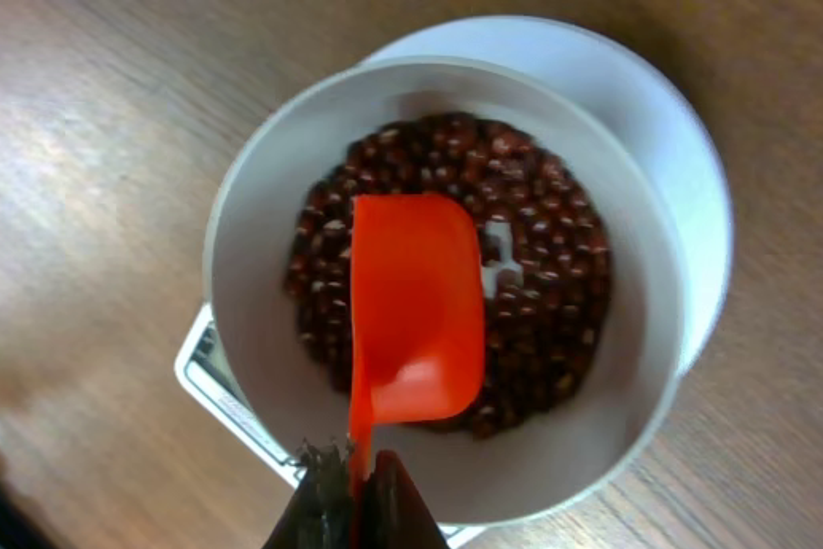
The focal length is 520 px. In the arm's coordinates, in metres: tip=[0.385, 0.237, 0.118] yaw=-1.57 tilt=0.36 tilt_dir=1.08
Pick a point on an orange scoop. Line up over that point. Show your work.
Orange scoop: at (414, 255)
Going straight down, the gripper lands at: (465, 295)
Offset right in the image ~ 0.000 m
Offset up in the image ~ 0.034 m
Image right, in the arm's axes = (cos(yaw), sin(yaw)) = (cos(-1.57), sin(-1.57)) = (0.001, -1.000)
Image up, in the arm's axes = (-sin(yaw), cos(yaw)) = (1.000, 0.001)
Move = offset right * image right + offset up * image up = 0.000 * (0.001, -1.000) + 0.034 * (1.000, 0.001) = (0.034, 0.000) m
Goal = tip + move = (0.385, 0.237) + (0.034, 0.000) = (0.419, 0.237) m
Distance to move = sqrt(0.034**2 + 0.000**2) = 0.034 m
Lined up to begin with (within 0.02 m)? 0.034 >= 0.02, so no
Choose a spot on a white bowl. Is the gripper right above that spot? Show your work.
White bowl: at (495, 479)
Going straight down, the gripper lands at: (465, 295)
Offset right in the image ~ 0.021 m
Offset up in the image ~ -0.033 m
Image right, in the arm's axes = (cos(yaw), sin(yaw)) = (cos(-1.57), sin(-1.57)) = (0.001, -1.000)
Image up, in the arm's axes = (-sin(yaw), cos(yaw)) = (1.000, 0.001)
Move = offset right * image right + offset up * image up = 0.021 * (0.001, -1.000) + (-0.033) * (1.000, 0.001) = (-0.033, -0.021) m
Goal = tip + move = (0.385, 0.237) + (-0.033, -0.021) = (0.352, 0.216) m
Distance to move = sqrt((-0.033)**2 + (-0.021)**2) = 0.039 m
Lined up (within 0.02 m)? 0.039 >= 0.02, so no
